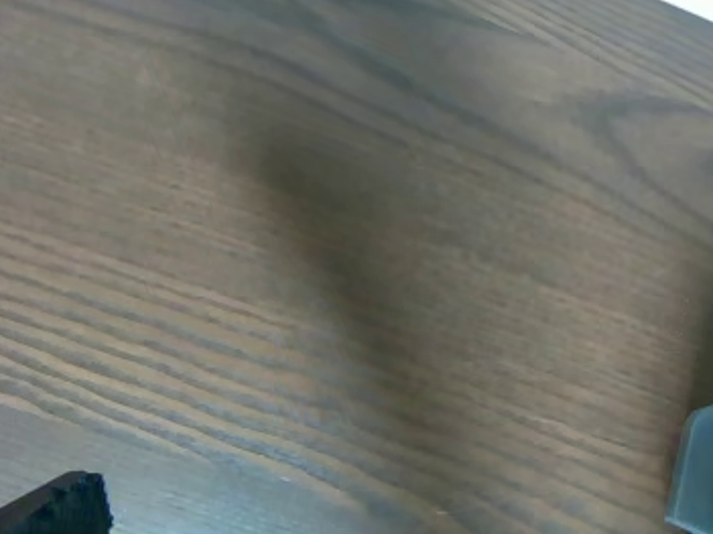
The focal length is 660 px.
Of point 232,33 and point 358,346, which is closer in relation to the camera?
point 358,346

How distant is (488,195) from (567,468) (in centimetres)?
15.6

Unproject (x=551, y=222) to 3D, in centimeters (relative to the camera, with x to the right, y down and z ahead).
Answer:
(11.3, -2.6, 37.4)

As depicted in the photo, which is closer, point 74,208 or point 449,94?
point 74,208

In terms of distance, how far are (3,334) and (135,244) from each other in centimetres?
7.3

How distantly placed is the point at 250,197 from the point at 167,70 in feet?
0.277

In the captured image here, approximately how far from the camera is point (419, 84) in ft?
1.257

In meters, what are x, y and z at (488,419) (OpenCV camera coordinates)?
(0.071, 0.081, 0.345)

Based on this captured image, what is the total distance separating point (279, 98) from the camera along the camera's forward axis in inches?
14.58

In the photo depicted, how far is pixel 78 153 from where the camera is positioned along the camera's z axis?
0.350 meters

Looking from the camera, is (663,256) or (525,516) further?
(663,256)

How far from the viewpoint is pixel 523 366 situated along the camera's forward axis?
13.91 inches

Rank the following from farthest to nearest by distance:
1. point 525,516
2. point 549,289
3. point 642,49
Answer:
point 642,49
point 549,289
point 525,516

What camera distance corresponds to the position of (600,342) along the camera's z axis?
1.186 feet

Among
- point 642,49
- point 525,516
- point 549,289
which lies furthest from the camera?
point 642,49

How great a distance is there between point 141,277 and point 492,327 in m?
0.185

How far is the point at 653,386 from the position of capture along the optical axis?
35.9 centimetres

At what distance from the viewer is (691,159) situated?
15.54 inches

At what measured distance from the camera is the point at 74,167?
1.143 feet

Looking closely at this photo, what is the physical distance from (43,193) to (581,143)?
298 millimetres

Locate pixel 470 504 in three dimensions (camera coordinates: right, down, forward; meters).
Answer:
(0.059, 0.122, 0.334)

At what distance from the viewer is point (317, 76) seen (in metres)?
0.376

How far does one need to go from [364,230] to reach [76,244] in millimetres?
145
